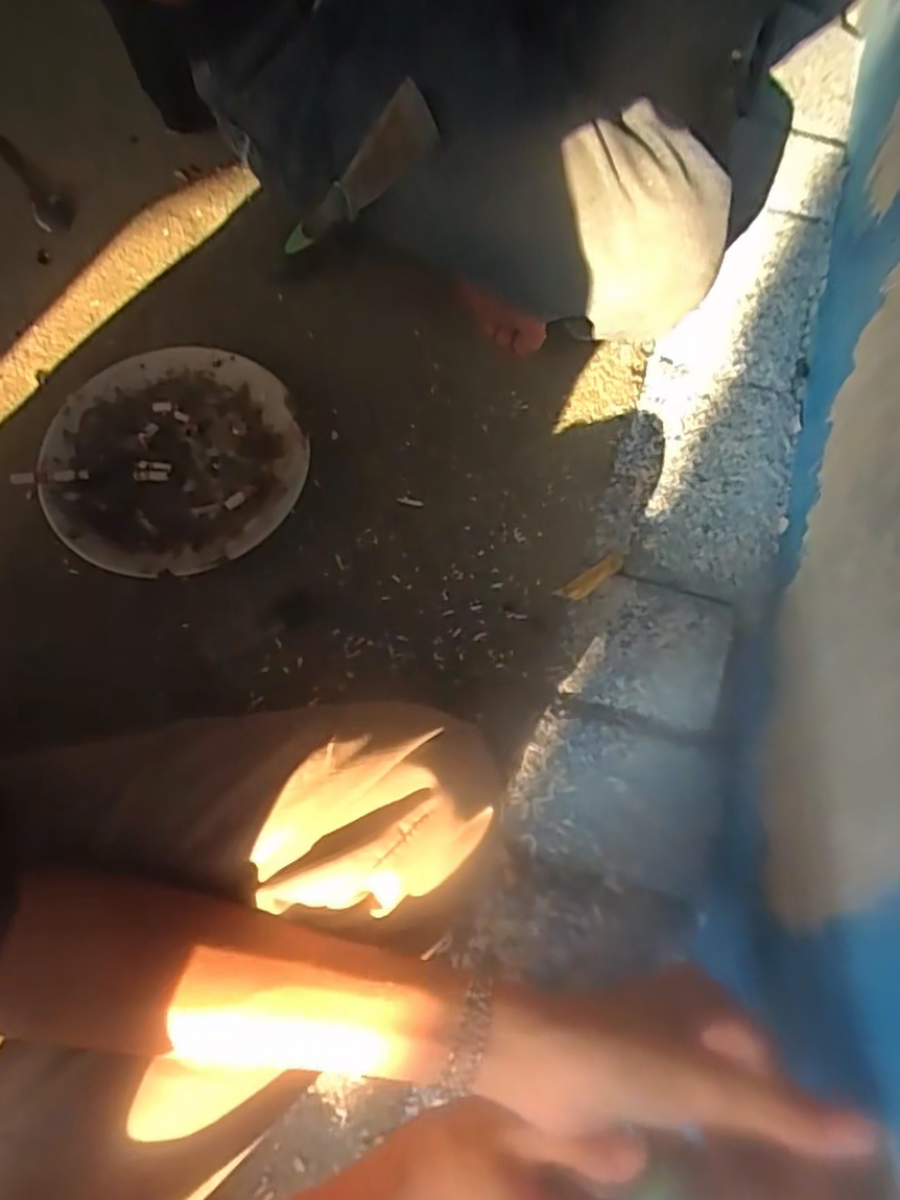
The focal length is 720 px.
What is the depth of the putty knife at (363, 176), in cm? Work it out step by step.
Edge pixels: (415, 83), (287, 255)
Actual span parallel to the image plane: about 16.3 cm
Span in the image = sqrt((415 - 287)^2 + (255 - 83)^2) = 214 px
Distance from the camera = focal length * actual span / span in the image = 720 * 16.3 / 214 = 54.8 cm
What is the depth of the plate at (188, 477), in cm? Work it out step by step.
Edge pixels: (36, 462), (310, 462)
Actual span parallel to the image plane: about 20.9 cm
Span in the image = 310 - 36 = 274 px
Distance from the camera = focal length * actual span / span in the image = 720 * 20.9 / 274 = 54.9 cm
